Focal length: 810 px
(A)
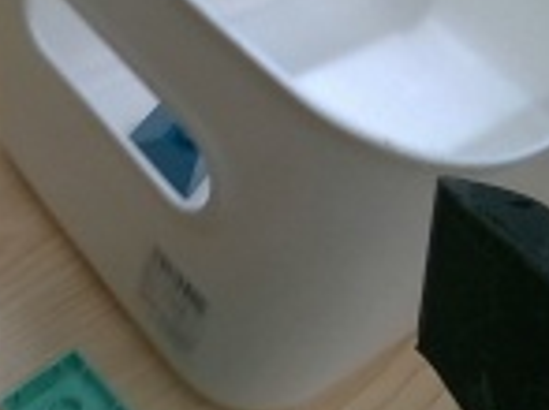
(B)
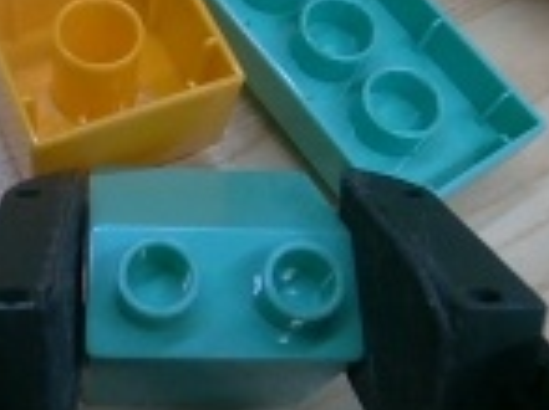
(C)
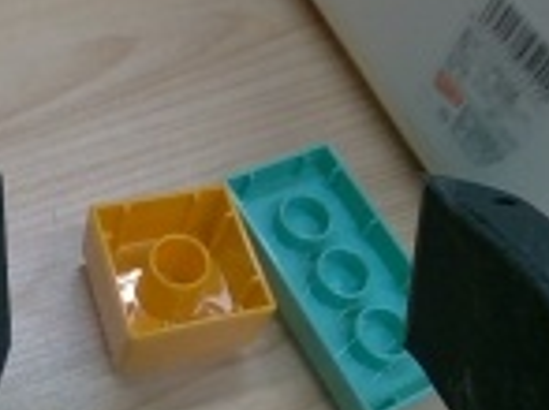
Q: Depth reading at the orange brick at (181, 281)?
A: 178mm
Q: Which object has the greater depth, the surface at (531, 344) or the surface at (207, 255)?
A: the surface at (207, 255)
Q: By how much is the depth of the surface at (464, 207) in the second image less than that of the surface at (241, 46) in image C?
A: 95mm
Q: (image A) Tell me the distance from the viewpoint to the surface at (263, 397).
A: 256mm
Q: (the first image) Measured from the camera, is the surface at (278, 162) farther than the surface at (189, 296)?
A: no
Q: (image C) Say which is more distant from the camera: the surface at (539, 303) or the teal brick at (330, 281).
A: the teal brick at (330, 281)
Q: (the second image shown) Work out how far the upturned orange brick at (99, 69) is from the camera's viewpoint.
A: 109mm
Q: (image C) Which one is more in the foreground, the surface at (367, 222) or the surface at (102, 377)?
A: the surface at (102, 377)
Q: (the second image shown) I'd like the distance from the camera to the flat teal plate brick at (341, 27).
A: 141mm
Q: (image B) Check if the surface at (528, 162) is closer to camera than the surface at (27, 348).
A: no
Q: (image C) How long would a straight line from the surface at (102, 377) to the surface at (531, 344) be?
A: 111mm
